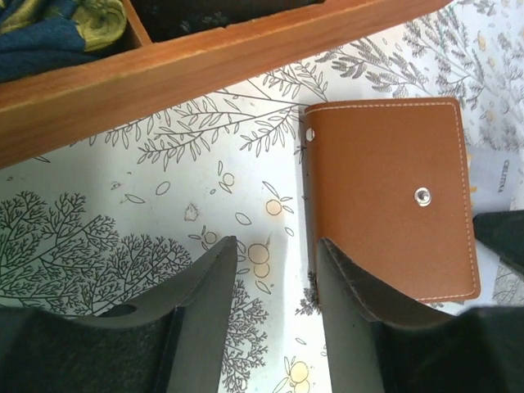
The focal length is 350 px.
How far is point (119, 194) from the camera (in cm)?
14.0
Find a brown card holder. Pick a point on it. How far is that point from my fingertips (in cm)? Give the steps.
Where the fingertips would meet: at (277, 244), depth: about 14.9 cm
Brown card holder: at (386, 147), depth: about 17.5 cm
Forward = object depth - fingertip depth = 17.5 - 14.9 = 2.6 cm
Right of the fingertips: about 5.4 cm
Down from the fingertips: about -4.5 cm
Distance = sqrt(forward^2 + right^2 + down^2) = sqrt(2.6^2 + 5.4^2 + (-4.5)^2) = 7.5 cm
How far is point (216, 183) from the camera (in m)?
0.161
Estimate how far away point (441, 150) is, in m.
0.177
